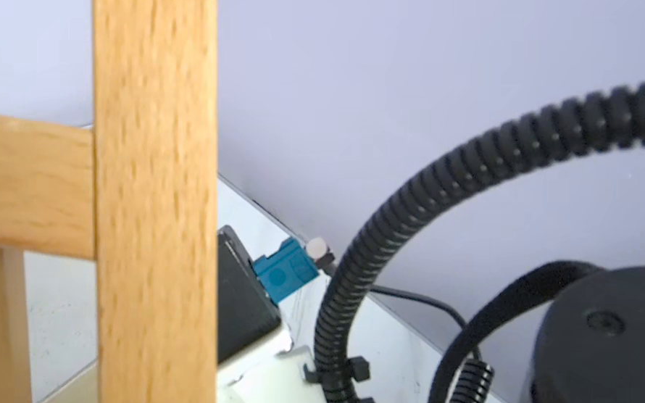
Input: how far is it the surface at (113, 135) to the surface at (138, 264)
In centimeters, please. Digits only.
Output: 1.8
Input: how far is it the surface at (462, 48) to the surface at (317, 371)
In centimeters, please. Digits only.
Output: 51.0
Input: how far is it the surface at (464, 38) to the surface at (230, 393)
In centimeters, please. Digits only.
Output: 53.0
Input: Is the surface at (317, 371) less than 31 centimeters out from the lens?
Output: Yes
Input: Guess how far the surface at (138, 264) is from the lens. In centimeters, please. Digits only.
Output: 6.5
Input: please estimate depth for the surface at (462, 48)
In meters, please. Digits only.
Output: 0.602
